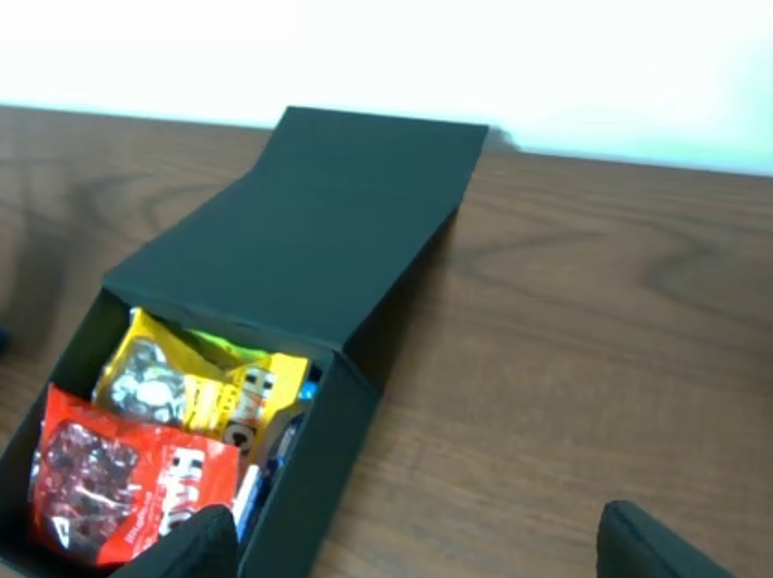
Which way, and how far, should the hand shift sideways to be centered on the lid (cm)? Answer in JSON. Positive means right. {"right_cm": -8.7}
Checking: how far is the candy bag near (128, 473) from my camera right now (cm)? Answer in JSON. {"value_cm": 35.8}
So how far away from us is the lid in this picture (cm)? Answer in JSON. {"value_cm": 42.5}
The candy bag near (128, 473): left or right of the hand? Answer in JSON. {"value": "left"}
